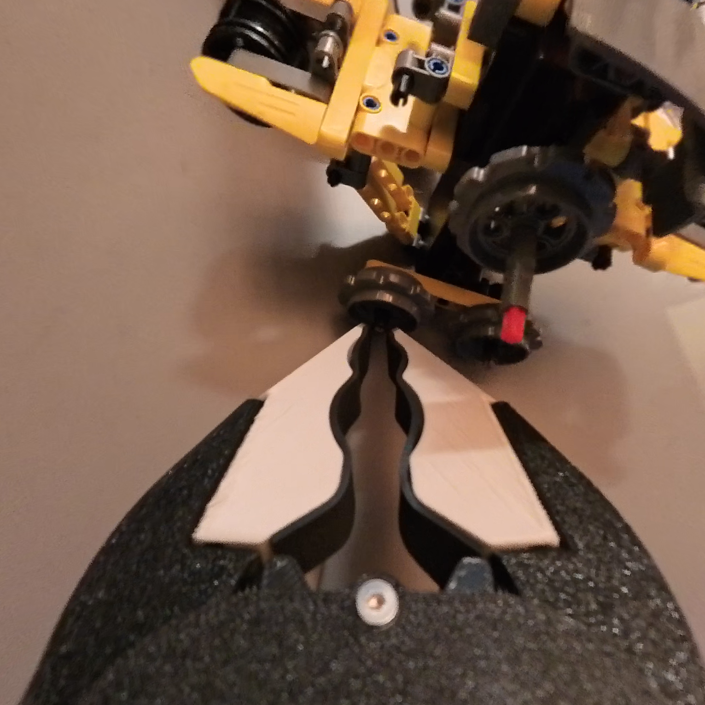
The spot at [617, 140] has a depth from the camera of 9 cm.
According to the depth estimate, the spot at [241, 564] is 6 cm from the camera.
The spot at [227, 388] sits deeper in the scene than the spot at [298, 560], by 9 cm.
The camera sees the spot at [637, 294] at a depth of 20 cm.
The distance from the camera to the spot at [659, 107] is 8 cm.
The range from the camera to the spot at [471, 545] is 6 cm.
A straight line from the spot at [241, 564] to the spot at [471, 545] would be 4 cm long.
